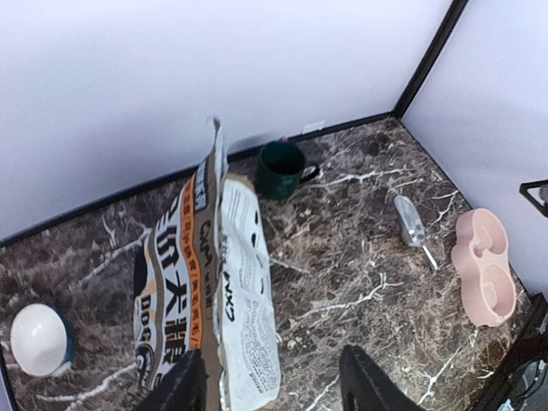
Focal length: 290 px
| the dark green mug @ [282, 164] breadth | 11.2 cm |
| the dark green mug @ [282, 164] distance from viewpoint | 58.8 cm |
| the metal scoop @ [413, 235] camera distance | 54.2 cm |
